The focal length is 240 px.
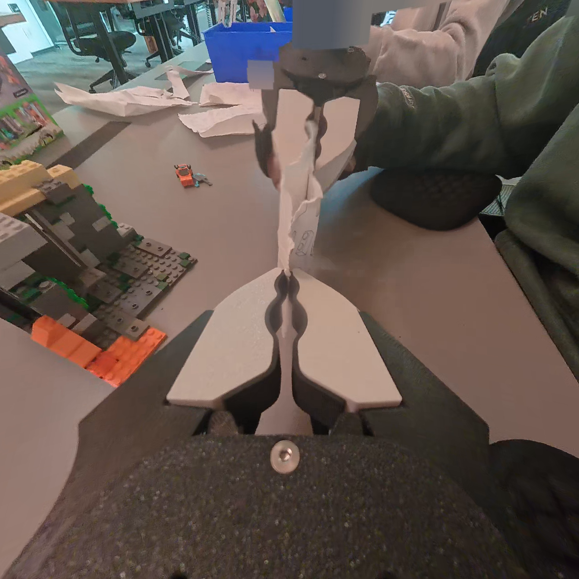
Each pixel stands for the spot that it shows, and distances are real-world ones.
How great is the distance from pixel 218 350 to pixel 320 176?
0.452 ft

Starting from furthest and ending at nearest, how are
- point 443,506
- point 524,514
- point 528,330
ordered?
point 528,330
point 524,514
point 443,506

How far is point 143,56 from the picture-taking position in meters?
3.723

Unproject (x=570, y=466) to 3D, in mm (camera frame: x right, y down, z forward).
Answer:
(155, 97, 134)

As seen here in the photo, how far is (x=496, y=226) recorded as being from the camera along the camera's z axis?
34.9 centimetres

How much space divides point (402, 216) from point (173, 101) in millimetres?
564

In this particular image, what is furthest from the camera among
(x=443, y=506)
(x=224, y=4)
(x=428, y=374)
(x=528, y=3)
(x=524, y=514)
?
(x=224, y=4)

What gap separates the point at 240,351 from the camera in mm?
77

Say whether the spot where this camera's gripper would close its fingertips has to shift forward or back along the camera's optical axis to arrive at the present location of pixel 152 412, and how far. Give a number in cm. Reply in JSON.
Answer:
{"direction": "back", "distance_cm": 8.4}

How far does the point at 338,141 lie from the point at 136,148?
405 millimetres

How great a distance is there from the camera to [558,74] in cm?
23.4

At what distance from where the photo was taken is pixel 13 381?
180mm

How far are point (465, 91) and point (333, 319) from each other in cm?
36.6

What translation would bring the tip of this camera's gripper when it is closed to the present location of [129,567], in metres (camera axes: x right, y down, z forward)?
(-0.023, 0.051, -0.107)

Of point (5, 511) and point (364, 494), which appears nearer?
point (364, 494)

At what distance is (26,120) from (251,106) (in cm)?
38.6

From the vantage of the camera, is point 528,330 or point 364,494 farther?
point 528,330

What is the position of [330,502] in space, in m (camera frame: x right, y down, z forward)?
(0.007, 0.038, 0.043)

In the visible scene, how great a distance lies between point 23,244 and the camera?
0.138 m

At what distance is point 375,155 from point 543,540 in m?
0.336

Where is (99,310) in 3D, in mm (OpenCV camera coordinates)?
(-166, 19, 213)

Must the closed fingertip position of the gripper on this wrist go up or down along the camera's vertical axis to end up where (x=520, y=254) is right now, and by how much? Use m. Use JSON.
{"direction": "up", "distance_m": 0.025}

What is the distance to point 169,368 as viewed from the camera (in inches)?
2.80

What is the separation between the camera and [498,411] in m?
0.167

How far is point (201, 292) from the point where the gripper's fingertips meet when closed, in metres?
0.120

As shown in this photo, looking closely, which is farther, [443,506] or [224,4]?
[224,4]

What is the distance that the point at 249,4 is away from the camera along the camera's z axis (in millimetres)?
761
